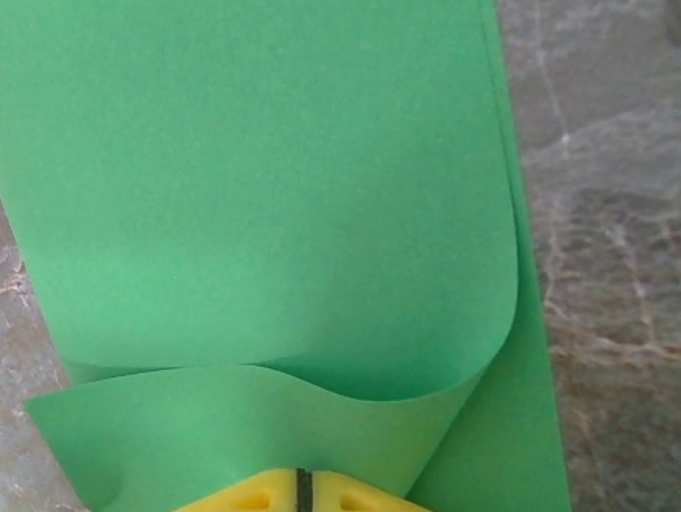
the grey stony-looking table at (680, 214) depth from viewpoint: 0.05 m
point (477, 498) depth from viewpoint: 0.08 m
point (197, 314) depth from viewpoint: 0.09 m
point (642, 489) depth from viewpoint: 0.06 m
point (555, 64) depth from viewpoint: 0.06 m
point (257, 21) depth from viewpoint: 0.07 m
